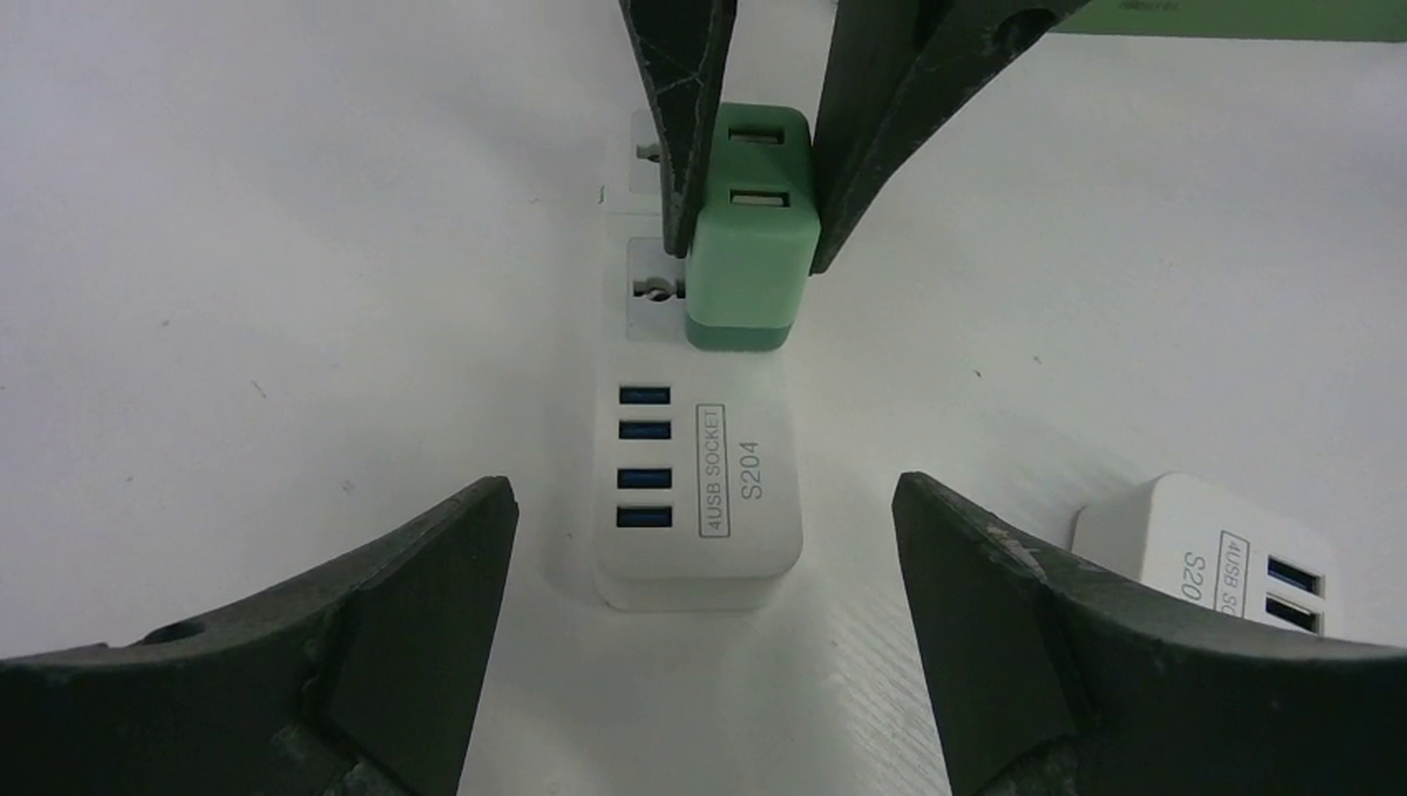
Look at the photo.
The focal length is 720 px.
(1) If you edit the photo so the white power strip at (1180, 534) and the green plug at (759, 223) trade places, would the green plug then be on the right or left of the white power strip?
Solution: Right.
(2) If the robot turns its camera a little to the left, does the white power strip move toward the middle of the view?
Solution: No.
